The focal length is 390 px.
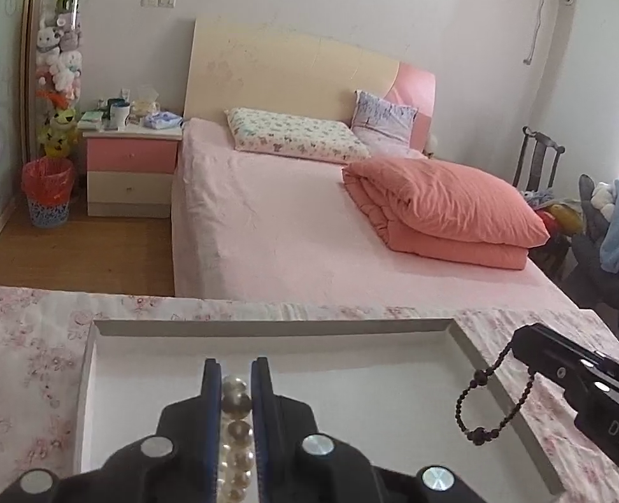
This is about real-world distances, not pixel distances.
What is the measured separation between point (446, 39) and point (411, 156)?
0.898 meters

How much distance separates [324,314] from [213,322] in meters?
0.120

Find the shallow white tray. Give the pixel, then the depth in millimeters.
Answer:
[388,407], 290 millimeters

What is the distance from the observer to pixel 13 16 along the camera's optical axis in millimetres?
1183

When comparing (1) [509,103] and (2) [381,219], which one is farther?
(1) [509,103]

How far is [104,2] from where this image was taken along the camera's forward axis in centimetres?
148.3

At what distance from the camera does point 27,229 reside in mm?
1487

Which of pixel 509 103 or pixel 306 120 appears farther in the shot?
pixel 509 103

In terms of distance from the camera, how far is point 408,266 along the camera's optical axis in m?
1.182

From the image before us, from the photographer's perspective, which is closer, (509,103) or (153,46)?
(153,46)

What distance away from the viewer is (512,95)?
8.437 feet

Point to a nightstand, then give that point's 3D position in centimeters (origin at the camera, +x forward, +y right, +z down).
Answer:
(130, 166), at (165.9, -81.9, -41.0)

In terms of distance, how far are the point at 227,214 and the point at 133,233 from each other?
77.8cm

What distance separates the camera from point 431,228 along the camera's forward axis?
1173 mm

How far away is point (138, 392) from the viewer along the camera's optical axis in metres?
0.236

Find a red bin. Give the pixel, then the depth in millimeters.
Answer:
(48, 191), 1451 millimeters

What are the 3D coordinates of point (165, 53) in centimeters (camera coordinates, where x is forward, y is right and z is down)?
(174.5, -69.8, -104.2)

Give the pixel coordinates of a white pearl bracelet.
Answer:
(236,456)

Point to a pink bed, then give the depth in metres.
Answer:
[302,217], 1.263 metres

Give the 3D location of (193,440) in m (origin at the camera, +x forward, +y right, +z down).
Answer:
(0.076, -0.024, 0.042)

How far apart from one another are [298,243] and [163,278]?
0.669 meters

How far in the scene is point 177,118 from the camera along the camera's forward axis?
1.776m
